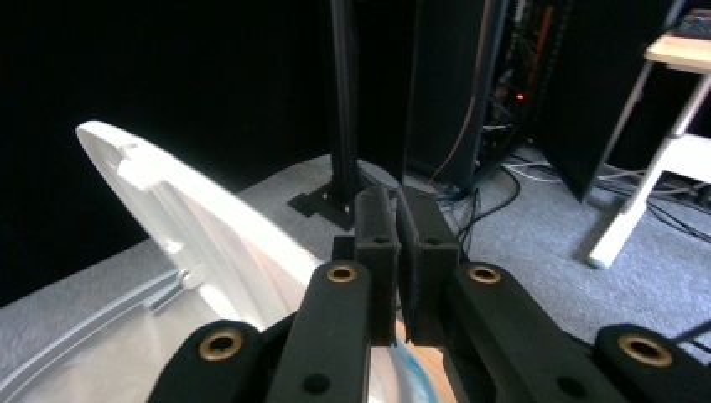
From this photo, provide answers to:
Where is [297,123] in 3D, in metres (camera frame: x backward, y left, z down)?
(-1.451, 0.227, -0.308)

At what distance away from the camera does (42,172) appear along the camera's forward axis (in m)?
0.948

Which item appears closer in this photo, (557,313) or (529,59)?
(557,313)

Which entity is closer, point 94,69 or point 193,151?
point 94,69

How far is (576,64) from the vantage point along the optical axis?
1443 mm

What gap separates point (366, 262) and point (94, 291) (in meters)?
1.575

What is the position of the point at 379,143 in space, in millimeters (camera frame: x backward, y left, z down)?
(-1457, -100, -229)

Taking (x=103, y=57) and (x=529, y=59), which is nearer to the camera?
(x=103, y=57)

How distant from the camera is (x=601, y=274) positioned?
128.8cm

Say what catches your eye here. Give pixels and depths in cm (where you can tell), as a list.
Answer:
- white table leg (648, 187): 140.0 cm
- lid (192, 234)

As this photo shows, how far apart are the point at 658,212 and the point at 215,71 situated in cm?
182.3

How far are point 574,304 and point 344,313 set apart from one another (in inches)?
54.65

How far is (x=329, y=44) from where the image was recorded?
1209mm

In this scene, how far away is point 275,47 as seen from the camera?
1.238 m

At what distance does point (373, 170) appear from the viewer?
168.1 cm

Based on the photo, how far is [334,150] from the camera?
1.481 meters

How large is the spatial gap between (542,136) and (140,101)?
167.3 cm

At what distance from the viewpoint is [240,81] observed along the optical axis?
1.206 m
